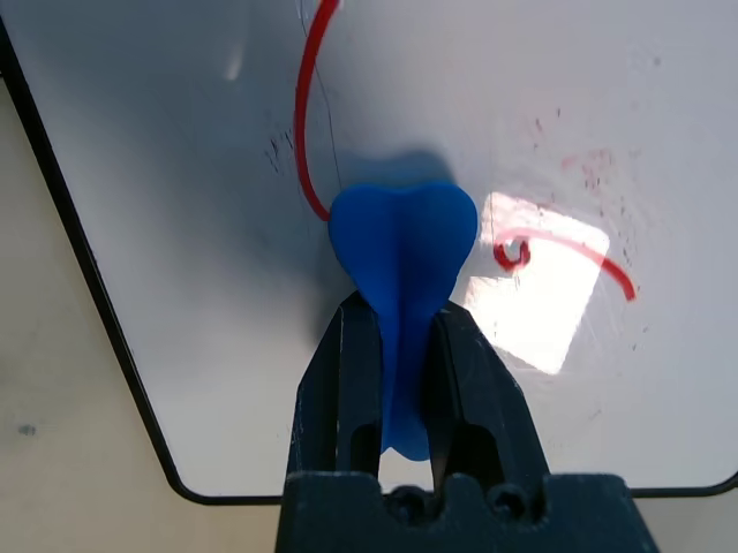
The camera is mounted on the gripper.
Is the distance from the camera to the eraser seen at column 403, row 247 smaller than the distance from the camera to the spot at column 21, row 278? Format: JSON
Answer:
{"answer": true}
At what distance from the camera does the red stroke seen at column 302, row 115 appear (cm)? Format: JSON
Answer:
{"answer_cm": 11.1}
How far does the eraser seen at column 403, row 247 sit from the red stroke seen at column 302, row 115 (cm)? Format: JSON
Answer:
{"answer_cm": 4.1}
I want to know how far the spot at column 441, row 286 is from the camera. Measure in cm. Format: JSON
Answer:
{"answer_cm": 10.5}
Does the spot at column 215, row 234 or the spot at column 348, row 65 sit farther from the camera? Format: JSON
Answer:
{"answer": "spot at column 215, row 234"}
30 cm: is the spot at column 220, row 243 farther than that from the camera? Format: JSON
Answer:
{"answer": false}
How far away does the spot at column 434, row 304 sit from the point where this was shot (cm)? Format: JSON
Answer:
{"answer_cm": 10.6}
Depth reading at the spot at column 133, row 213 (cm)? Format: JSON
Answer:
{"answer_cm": 12.4}
